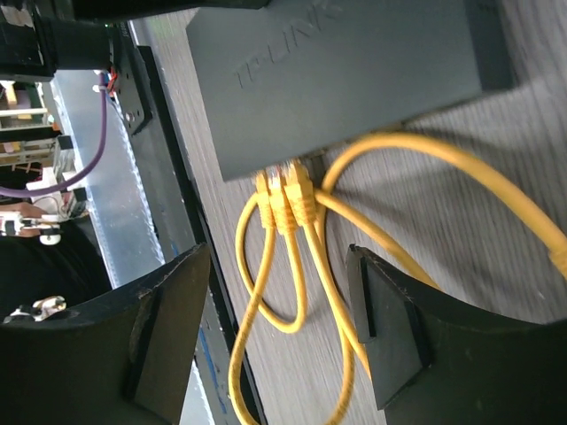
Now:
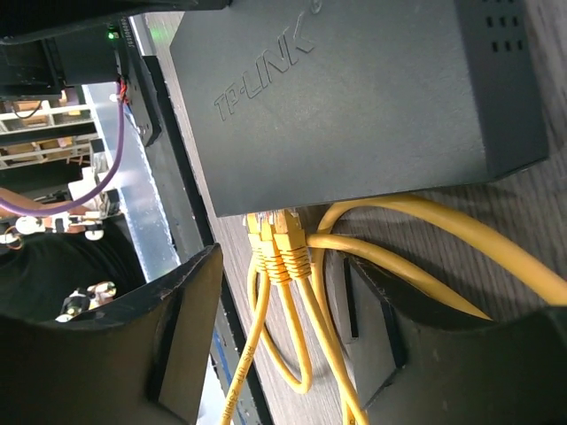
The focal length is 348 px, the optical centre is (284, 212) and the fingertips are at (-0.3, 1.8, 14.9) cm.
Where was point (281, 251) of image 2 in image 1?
[290, 200]
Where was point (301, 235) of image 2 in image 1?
[309, 185]
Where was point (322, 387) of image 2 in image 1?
[315, 327]
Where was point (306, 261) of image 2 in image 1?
[313, 209]
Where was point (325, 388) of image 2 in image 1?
[318, 327]
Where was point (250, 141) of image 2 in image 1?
[269, 99]
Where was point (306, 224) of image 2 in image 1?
[313, 177]
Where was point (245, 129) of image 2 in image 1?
[266, 90]
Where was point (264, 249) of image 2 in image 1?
[273, 202]
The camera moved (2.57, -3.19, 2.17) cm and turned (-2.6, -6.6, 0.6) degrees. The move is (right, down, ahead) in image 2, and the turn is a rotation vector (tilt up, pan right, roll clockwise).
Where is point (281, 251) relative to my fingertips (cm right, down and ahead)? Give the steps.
Match in image 1: (290, 200)
Lens distortion: small
With the camera's turn undone = (290, 200) rotated by (2.6, 6.6, -0.6) degrees = (330, 184)
Disparity in y = 184 - 251 = -67 px
Pixels from centre = 184 - 212 = -28 px
Depth = (focal length * move down - pixels from centre * move ahead) / disparity = (348 * (-3.19) - (-28) * 2.17) / (-67) = (-1110.12 - (-60.76)) / (-67) = -1049.36 / (-67) = 15.7 cm
Right of the camera = (x - centre x) * depth / focal length = (281 - 284) * 15.7 / 348 = -0.1 cm
Down from the camera = (y - centre y) * depth / focal length = (251 - 212) * 15.7 / 348 = 1.8 cm
Offset = (right, down, depth) - fingertips = (-0.1, 1.8, 15.7) - (-0.3, 1.8, 14.9) = (0.2, 0.0, 0.8) cm
Between the fingers? maybe
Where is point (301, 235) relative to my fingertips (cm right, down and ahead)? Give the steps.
Match in image 1: (309, 185)
Lens distortion: small
With the camera's turn undone = (309, 185) rotated by (2.6, 6.6, -0.6) degrees = (350, 168)
Disparity in y = 168 - 235 = -67 px
Pixels from centre = 168 - 212 = -44 px
Depth = (focal length * move down - pixels from centre * move ahead) / disparity = (348 * (-3.19) - (-44) * 2.17) / (-67) = (-1110.12 - (-95.48)) / (-67) = -1014.64 / (-67) = 15.1 cm
Right of the camera = (x - centre x) * depth / focal length = (301 - 284) * 15.1 / 348 = 0.7 cm
Down from the camera = (y - centre y) * depth / focal length = (235 - 212) * 15.1 / 348 = 1.0 cm
Offset = (right, down, depth) - fingertips = (0.7, 1.0, 15.1) - (-0.3, 1.8, 14.9) = (1.0, -0.8, 0.2) cm
Between the fingers? maybe
